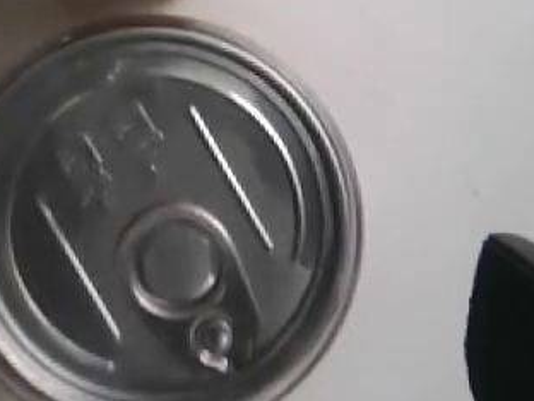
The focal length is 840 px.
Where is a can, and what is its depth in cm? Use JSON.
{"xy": [151, 218], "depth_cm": 14.9}
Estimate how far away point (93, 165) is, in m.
0.147
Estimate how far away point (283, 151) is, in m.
0.148
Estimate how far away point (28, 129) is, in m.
0.146
